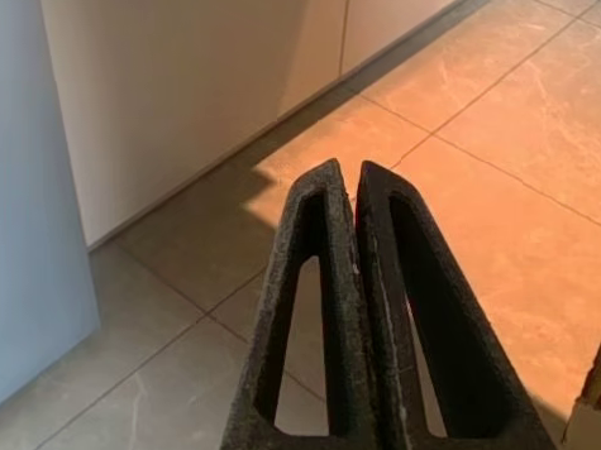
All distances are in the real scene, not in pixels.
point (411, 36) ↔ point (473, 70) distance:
0.152 metres
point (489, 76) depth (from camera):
1.639 metres
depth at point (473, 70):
1.651 metres
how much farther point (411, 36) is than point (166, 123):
0.460 metres
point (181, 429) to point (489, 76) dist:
0.965 metres
